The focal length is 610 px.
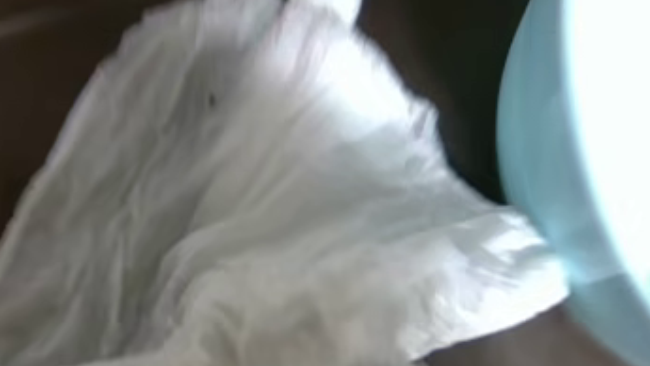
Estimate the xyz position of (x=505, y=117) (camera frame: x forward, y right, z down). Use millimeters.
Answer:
(123, 33, -12)

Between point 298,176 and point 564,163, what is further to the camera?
point 298,176

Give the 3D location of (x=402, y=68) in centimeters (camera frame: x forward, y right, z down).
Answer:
(13.3, 1.5, -2.3)

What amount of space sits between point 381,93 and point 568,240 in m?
0.045

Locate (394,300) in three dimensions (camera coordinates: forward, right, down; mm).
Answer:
(108, 12, 20)

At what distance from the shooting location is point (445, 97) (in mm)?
133

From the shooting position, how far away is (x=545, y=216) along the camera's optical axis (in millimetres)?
107

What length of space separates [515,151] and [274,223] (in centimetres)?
4.5

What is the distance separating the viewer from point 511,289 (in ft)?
0.370

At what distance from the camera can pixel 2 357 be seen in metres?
0.104

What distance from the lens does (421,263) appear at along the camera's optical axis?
0.111 meters

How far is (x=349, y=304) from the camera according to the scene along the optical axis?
106 millimetres

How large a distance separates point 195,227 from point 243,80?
0.100ft

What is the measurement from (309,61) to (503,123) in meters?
0.038

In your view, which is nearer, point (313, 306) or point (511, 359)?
point (313, 306)

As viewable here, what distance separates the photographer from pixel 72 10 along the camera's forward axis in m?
0.124

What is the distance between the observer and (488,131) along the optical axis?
133 mm

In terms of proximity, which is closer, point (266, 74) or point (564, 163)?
point (564, 163)

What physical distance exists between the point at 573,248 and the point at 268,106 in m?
0.058

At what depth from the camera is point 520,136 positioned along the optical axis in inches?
4.43

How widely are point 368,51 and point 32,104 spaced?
69 millimetres
